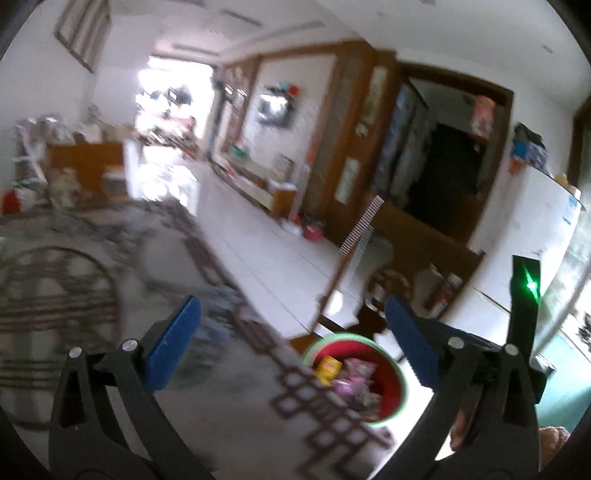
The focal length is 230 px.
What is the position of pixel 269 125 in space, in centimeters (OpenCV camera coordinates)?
(-38.5, -168.7, 330.1)

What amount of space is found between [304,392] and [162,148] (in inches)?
190.47

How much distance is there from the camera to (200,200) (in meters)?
2.692

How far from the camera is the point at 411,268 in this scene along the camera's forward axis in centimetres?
61.8

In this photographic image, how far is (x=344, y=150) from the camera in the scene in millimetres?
2364

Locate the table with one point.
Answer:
(92,303)

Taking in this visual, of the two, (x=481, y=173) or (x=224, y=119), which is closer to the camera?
(x=481, y=173)

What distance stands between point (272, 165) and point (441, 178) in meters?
2.828

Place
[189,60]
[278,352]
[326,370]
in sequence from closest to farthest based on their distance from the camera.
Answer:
[278,352], [326,370], [189,60]

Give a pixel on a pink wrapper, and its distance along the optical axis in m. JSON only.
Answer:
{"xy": [357, 373], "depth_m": 0.452}

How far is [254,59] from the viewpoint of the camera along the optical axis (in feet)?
11.013

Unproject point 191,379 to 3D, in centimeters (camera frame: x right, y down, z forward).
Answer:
(-13.9, 20.0, 23.8)

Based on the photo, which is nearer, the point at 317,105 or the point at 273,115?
the point at 317,105

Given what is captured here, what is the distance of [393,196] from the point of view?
3.016m

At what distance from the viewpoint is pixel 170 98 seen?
3.599 meters

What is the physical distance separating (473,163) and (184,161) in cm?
545.9

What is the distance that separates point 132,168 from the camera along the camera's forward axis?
0.601 metres

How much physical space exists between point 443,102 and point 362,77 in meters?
1.684

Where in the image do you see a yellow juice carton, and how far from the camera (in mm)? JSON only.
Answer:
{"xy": [327, 367], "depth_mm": 448}

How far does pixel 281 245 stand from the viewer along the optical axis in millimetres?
2262
